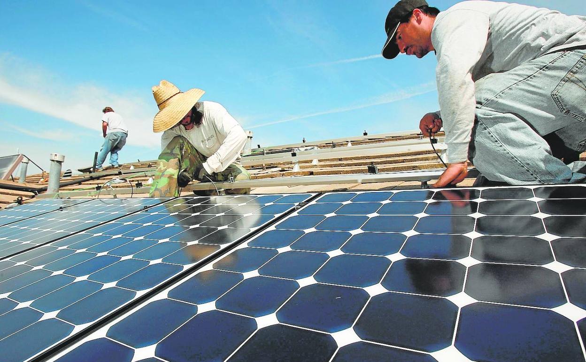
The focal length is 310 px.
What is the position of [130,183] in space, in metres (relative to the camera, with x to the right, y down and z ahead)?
(-2.49, 0.04, 4.72)

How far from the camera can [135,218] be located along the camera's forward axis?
2.31 m

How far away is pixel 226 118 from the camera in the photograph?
4215mm

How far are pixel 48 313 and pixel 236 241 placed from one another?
0.70m

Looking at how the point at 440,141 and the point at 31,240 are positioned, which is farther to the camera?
the point at 440,141

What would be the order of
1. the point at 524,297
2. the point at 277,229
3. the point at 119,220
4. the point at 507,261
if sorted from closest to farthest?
the point at 524,297 < the point at 507,261 < the point at 277,229 < the point at 119,220

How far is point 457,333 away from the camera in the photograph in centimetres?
65

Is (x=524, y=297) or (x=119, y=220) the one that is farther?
(x=119, y=220)

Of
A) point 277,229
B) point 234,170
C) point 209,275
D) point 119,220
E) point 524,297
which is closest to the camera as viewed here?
point 524,297

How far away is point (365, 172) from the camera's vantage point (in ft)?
13.5

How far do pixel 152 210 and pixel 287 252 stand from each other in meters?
1.69

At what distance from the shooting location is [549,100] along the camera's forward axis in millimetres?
1943

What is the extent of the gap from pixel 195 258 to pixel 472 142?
207 cm

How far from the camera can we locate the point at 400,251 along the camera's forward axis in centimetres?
107

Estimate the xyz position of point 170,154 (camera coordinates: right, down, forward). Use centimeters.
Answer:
(-181, -39, 454)

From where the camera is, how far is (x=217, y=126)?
4.25m

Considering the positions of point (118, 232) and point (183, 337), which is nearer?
point (183, 337)

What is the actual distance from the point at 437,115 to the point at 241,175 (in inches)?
105

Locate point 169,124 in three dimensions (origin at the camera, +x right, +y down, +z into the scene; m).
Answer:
(-1.54, -0.70, 3.85)

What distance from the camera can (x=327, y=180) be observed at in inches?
139

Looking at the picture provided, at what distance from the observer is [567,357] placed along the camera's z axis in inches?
22.0

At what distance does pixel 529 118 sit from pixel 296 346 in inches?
85.6

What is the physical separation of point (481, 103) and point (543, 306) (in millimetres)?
1840
